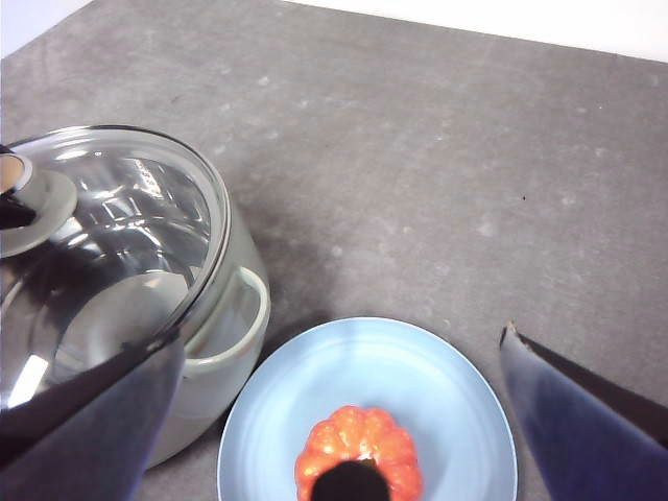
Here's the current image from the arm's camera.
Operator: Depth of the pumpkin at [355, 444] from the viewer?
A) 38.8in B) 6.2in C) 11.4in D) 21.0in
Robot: C)
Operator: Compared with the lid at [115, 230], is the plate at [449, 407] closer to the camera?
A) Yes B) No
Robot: A)
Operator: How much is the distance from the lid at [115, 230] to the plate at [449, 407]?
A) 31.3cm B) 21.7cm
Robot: A)
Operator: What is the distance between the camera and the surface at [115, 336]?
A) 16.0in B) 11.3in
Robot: A)
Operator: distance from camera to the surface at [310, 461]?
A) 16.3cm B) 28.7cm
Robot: B)
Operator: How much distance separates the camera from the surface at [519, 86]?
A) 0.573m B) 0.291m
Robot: A)
